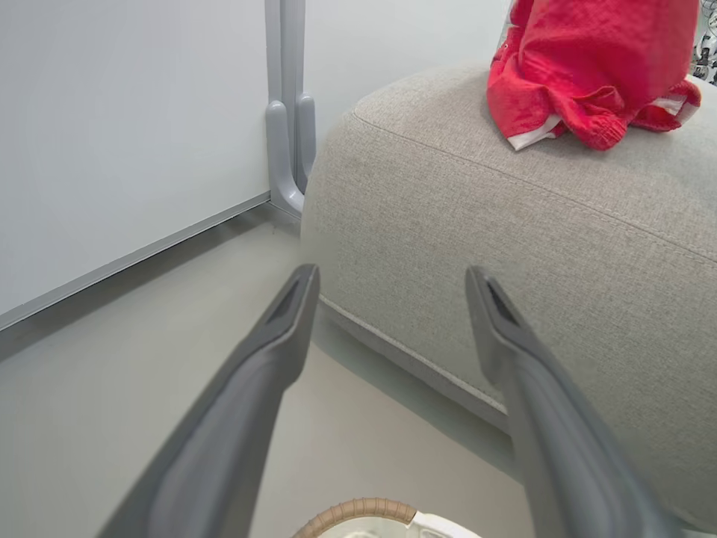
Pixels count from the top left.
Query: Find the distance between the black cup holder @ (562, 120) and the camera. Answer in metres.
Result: Black cup holder not found
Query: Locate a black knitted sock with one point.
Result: Black knitted sock not found
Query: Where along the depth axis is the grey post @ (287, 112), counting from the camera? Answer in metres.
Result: 0.627
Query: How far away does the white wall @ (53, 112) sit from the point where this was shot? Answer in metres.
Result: 0.369
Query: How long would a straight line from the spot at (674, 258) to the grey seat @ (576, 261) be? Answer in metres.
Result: 0.063
